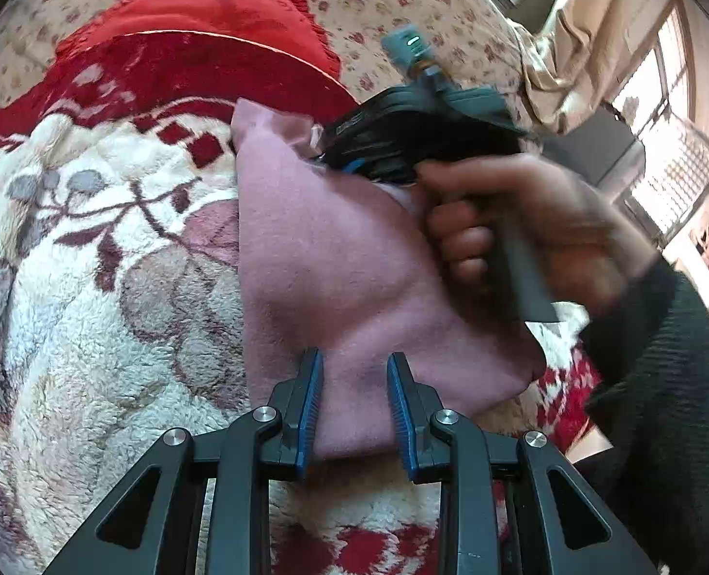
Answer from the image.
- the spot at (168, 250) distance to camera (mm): 134
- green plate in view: N.
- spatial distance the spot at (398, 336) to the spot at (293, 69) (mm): 288
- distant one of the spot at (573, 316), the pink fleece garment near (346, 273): spot at (573, 316)
